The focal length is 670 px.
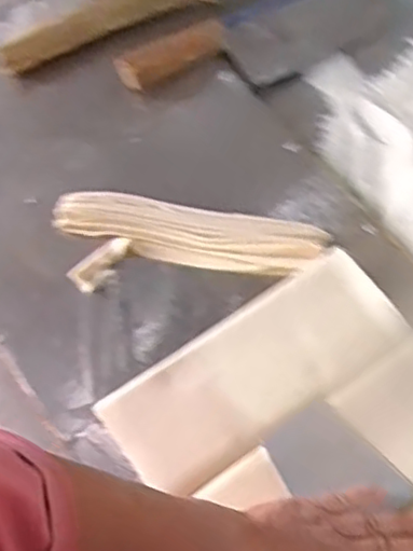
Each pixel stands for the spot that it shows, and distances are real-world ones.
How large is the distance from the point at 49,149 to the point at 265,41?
261 mm

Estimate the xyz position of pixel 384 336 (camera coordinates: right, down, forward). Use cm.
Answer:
(14.9, 5.2, 54.5)

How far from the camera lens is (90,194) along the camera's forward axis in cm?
70.3

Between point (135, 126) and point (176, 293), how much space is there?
0.203 metres

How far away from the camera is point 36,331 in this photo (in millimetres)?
638

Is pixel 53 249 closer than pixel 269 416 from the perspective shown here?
No

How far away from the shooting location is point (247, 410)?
0.529m

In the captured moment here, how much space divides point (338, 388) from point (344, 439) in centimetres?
4.8

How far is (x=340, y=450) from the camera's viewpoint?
1.620 feet

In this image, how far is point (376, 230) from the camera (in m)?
0.639

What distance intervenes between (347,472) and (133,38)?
0.542m

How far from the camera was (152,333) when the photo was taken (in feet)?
2.029

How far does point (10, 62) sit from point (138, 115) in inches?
6.40

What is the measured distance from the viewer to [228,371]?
549mm

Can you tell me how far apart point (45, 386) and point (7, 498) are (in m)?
0.308

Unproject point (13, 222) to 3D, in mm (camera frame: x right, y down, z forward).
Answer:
(-183, -45, 699)

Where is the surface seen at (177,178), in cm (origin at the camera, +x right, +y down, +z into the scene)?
(-2.6, -9.1, 70.5)

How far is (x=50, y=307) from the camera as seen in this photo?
2.124ft

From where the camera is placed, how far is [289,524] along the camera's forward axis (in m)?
0.435
